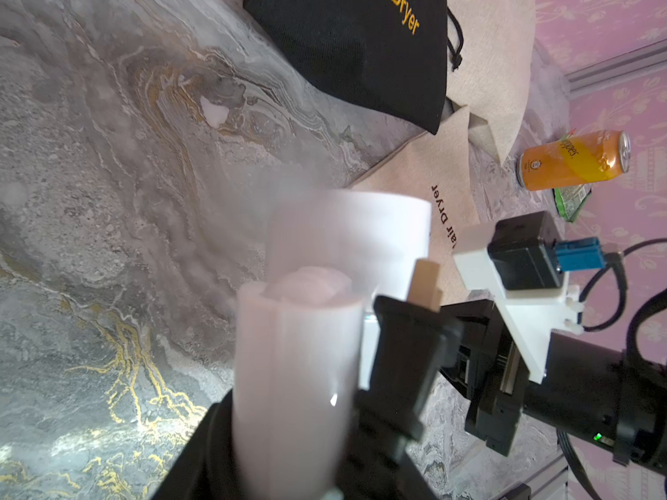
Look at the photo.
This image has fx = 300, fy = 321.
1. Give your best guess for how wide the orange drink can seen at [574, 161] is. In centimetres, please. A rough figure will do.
7 centimeters
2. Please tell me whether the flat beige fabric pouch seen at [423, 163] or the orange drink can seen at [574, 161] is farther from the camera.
the orange drink can
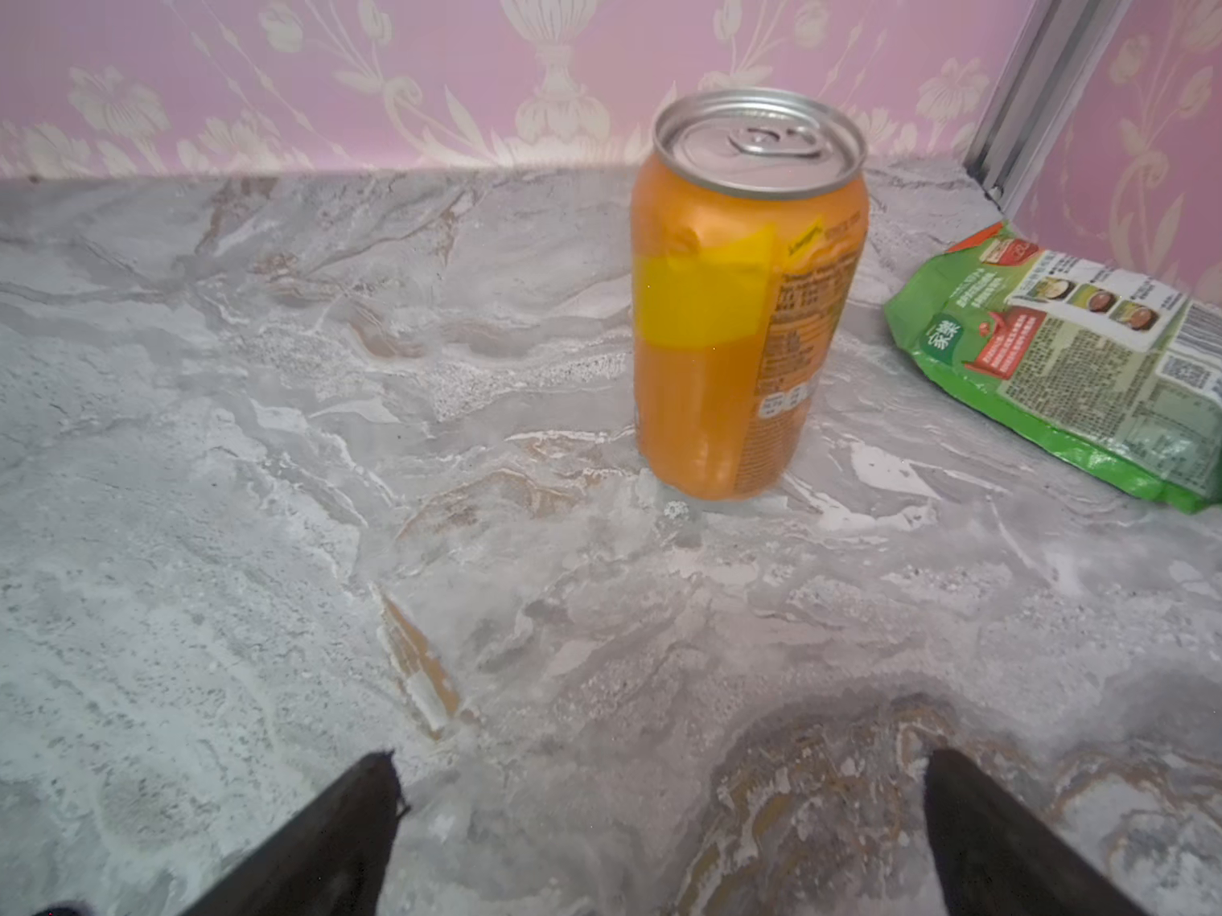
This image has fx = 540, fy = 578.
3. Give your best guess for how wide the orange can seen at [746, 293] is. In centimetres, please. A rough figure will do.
6 centimeters
